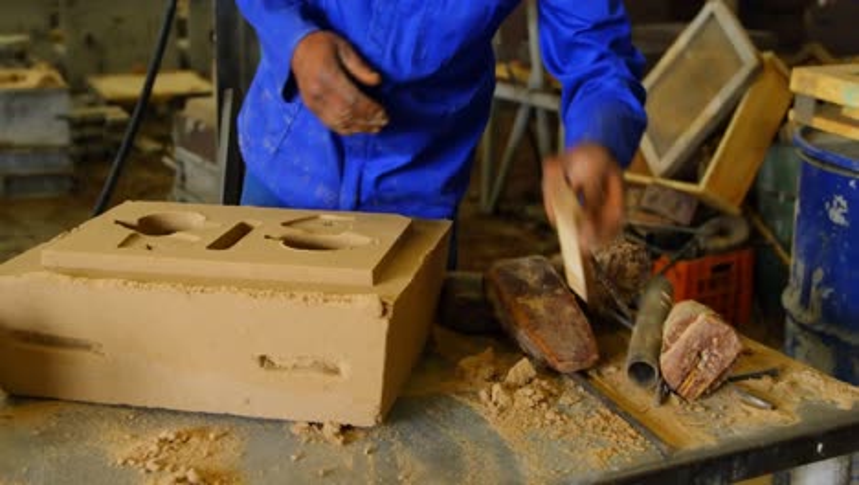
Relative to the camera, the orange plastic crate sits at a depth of 4.07 metres.
